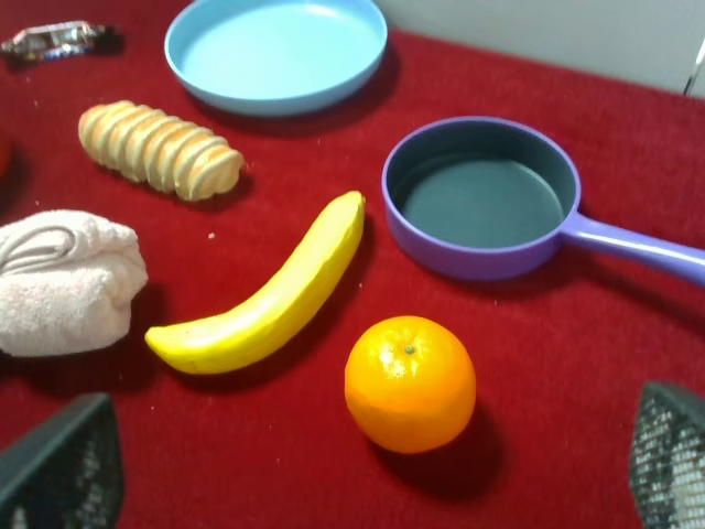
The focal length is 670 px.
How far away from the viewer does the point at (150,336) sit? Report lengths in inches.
17.0

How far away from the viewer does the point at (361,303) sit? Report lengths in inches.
18.6

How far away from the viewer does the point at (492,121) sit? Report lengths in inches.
21.2

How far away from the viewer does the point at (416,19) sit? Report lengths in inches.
27.3

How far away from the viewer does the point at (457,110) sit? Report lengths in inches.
23.9

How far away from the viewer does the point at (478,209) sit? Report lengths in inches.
20.6

